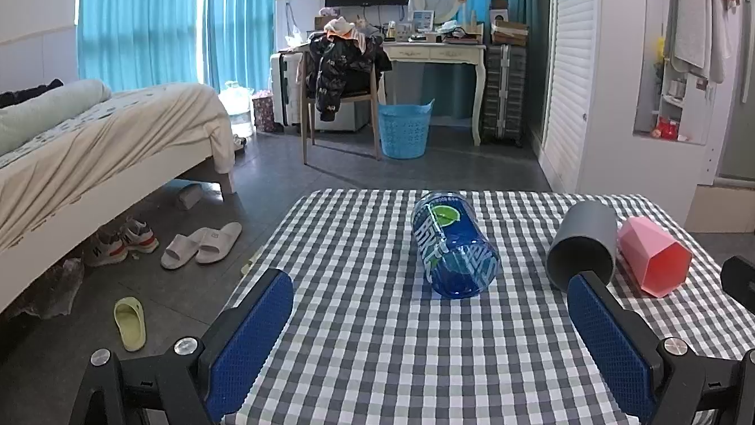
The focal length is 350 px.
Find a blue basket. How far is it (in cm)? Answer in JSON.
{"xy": [402, 124], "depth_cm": 210.0}
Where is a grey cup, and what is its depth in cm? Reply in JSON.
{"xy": [578, 233], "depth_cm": 30.6}
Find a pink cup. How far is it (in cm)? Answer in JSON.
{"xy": [656, 259], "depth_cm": 29.3}
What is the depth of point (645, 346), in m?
0.067
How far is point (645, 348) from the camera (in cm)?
6.6
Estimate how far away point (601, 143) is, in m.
1.229
